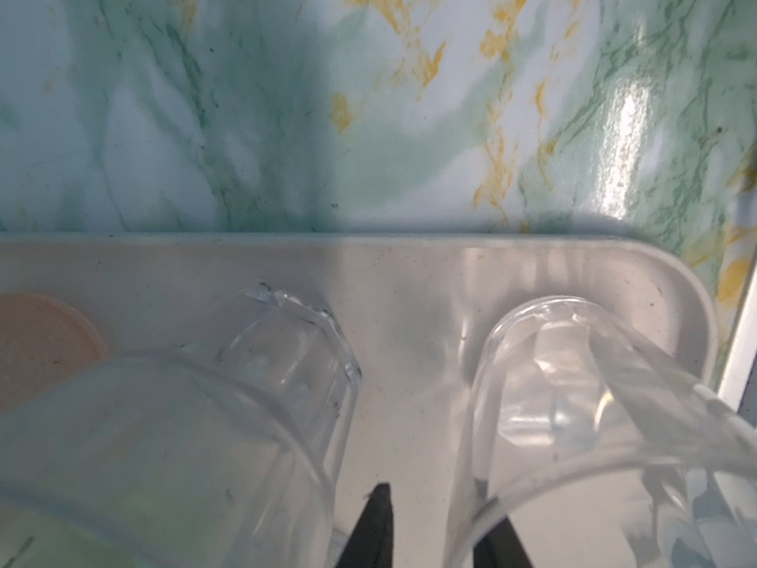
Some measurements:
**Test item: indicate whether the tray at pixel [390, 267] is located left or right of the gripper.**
Left, no doubt.

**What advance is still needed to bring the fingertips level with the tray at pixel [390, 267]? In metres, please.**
About 0.062 metres, forward only.

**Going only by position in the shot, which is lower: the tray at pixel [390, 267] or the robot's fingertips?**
In the shot, the robot's fingertips appear lower than the tray at pixel [390, 267].

